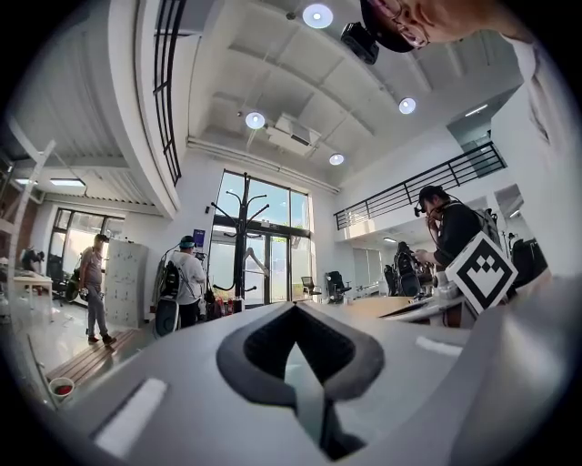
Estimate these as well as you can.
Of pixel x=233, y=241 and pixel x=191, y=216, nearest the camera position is pixel x=191, y=216.
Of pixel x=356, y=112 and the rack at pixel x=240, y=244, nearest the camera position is the rack at pixel x=240, y=244.
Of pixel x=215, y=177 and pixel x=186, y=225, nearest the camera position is pixel x=186, y=225.
